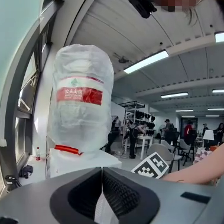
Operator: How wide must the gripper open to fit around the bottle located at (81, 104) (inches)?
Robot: 9.6
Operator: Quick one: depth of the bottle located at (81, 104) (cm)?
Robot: 30.0
